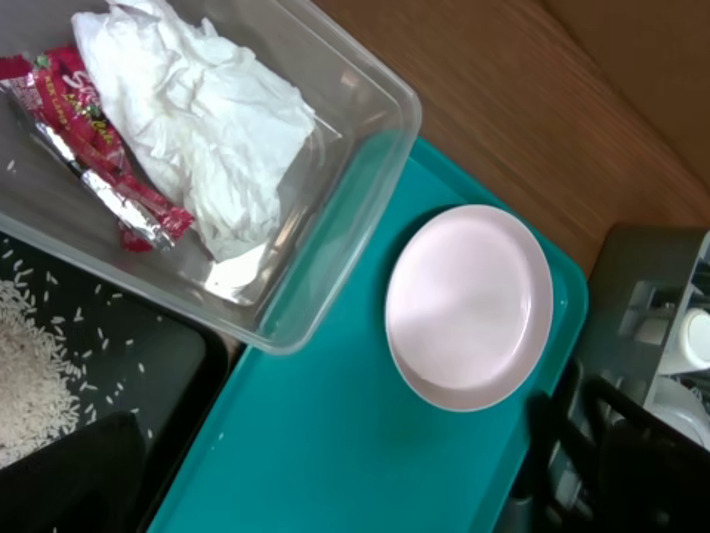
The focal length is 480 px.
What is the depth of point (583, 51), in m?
0.50
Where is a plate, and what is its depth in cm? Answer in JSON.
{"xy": [469, 296], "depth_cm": 45.0}
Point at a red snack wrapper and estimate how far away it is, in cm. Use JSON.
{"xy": [45, 80], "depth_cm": 27.1}
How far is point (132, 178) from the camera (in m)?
0.30
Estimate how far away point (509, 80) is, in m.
0.47
